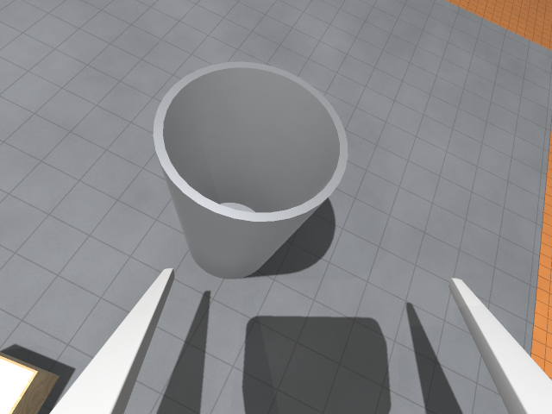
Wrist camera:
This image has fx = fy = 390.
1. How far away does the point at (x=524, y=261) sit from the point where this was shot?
approximately 245 millimetres
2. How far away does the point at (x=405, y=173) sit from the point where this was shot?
approximately 259 millimetres
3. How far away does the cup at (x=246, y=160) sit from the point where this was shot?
approximately 189 millimetres
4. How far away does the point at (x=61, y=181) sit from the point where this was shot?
approximately 210 millimetres
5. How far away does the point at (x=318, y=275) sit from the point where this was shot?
approximately 214 millimetres
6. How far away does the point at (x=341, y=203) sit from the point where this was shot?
approximately 238 millimetres
